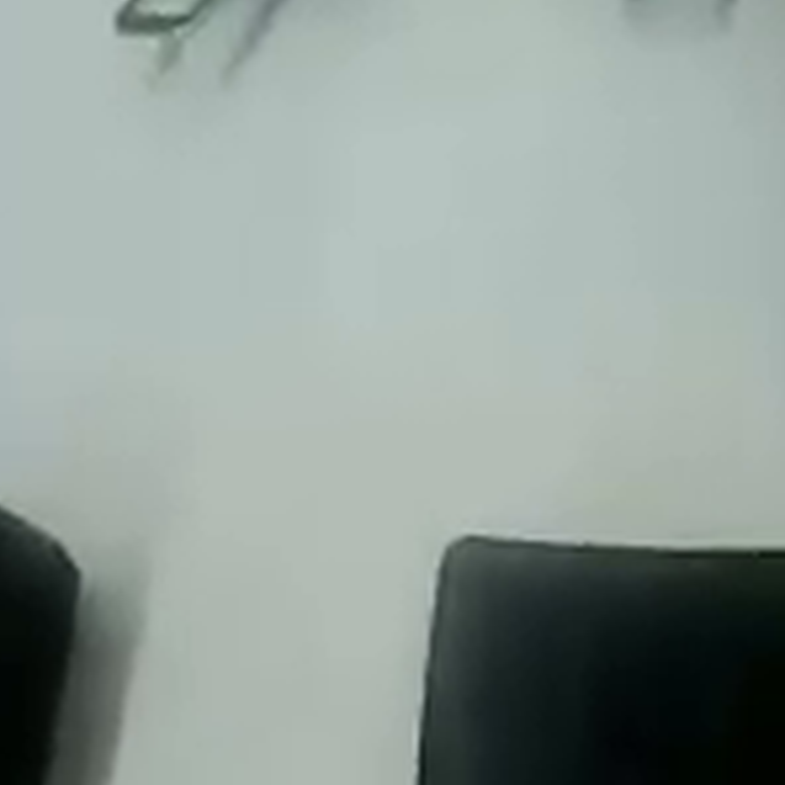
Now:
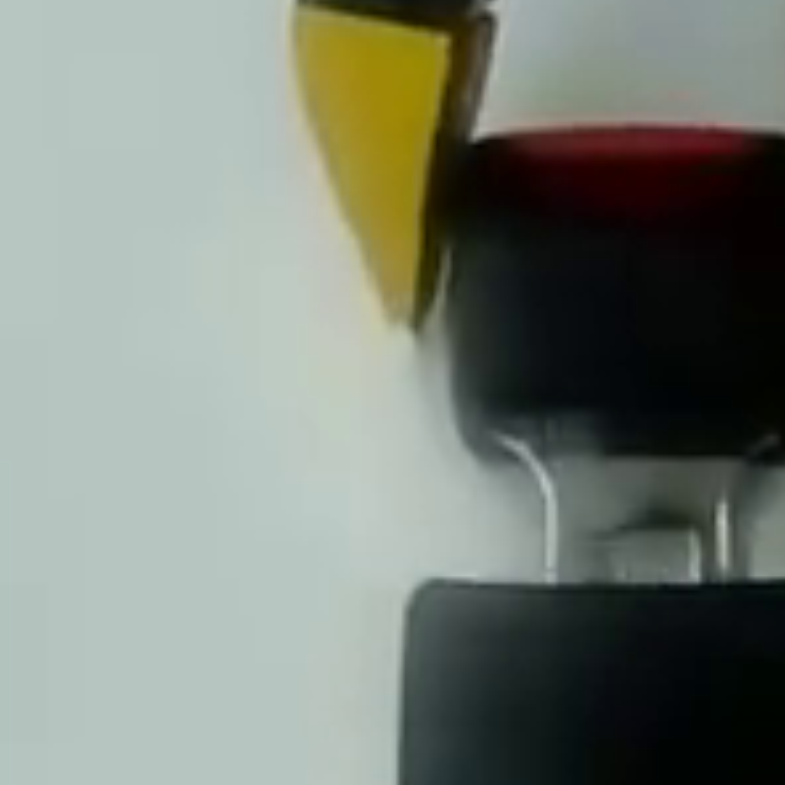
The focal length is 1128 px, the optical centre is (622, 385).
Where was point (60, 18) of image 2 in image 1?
out of view
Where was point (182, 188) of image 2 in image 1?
out of view
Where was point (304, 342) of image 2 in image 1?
out of view
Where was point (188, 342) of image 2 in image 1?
out of view
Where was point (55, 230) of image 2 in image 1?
out of view
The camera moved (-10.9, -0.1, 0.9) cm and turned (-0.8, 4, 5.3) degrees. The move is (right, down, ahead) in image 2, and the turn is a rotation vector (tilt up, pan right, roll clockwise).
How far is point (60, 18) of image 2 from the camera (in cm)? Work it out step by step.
Match in image 1: out of view, so can't triangulate
Depth by eye ~ 20.0 cm
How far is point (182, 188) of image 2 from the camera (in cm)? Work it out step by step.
Match in image 1: out of view, so can't triangulate
Depth by eye ~ 17.6 cm
